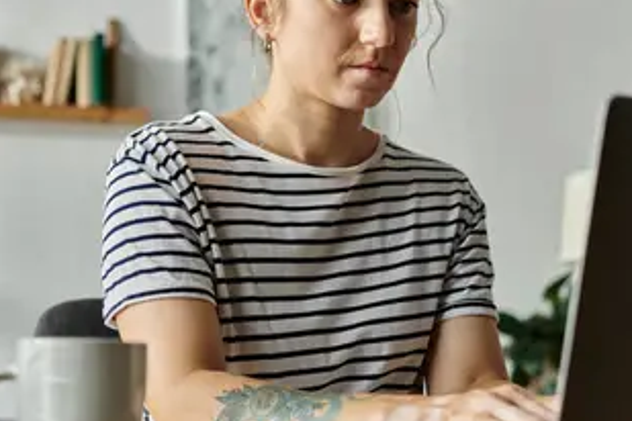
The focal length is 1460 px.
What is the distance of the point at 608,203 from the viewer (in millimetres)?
691

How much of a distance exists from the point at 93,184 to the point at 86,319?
5.93 ft

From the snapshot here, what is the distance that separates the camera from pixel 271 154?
1522mm

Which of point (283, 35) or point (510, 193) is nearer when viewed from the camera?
point (283, 35)

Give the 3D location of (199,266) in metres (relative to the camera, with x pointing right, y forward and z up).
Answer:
(-0.11, 1.36, -0.05)

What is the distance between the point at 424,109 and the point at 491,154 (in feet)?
0.71

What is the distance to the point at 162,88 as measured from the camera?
366 cm

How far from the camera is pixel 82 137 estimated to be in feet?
11.8

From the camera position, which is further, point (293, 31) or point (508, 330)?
point (508, 330)

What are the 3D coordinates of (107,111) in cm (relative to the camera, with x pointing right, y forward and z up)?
(-51, 356, 24)

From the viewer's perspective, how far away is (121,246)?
137cm

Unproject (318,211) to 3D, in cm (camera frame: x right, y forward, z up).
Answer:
(0, 151, 0)

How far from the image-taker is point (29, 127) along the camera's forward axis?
3563mm

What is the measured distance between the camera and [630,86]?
3.93m

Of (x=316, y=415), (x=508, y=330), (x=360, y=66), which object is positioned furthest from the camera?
(x=508, y=330)

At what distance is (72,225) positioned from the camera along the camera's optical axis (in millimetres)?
3557

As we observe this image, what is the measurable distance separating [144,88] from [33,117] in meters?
0.30

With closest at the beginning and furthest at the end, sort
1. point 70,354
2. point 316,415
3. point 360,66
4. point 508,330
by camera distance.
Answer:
point 70,354 < point 316,415 < point 360,66 < point 508,330

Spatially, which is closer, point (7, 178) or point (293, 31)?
point (293, 31)

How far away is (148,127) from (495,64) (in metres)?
2.45

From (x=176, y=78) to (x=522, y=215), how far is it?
97cm

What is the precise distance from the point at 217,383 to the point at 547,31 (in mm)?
2873

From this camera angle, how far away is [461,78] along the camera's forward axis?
12.5ft
